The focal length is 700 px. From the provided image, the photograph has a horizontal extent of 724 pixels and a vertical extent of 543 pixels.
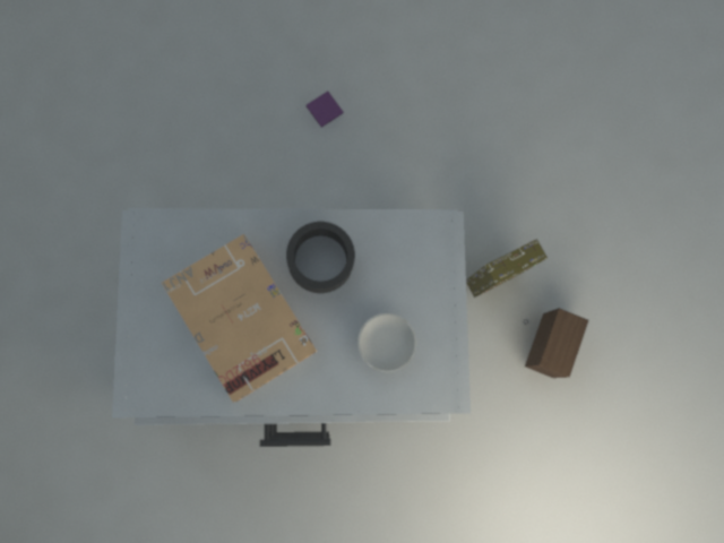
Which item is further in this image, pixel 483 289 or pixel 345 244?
pixel 483 289

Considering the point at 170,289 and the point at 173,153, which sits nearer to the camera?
the point at 170,289

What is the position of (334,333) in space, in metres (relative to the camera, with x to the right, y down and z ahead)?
(-0.041, 0.090, 1.021)

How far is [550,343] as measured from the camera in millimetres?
1248

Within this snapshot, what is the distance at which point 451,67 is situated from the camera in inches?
56.24

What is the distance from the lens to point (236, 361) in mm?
973

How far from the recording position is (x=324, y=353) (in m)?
1.016

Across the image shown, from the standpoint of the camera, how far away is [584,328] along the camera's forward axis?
1.256m

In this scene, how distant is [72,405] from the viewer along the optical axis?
50.10 inches

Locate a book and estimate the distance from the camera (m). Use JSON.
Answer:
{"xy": [239, 318], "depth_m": 0.983}

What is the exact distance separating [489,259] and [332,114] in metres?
0.423

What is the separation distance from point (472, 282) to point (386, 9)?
1.963 feet

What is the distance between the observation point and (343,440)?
4.231ft

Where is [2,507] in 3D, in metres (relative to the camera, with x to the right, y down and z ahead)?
(-0.637, 0.418, 1.236)

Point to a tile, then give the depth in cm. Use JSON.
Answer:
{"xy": [325, 109], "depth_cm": 138.8}

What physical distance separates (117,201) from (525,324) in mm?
821

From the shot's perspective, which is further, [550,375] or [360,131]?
[360,131]

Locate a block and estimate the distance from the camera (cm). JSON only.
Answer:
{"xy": [557, 343], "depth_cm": 124.9}

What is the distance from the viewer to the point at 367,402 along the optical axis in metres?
1.007

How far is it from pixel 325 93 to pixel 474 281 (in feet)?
1.573
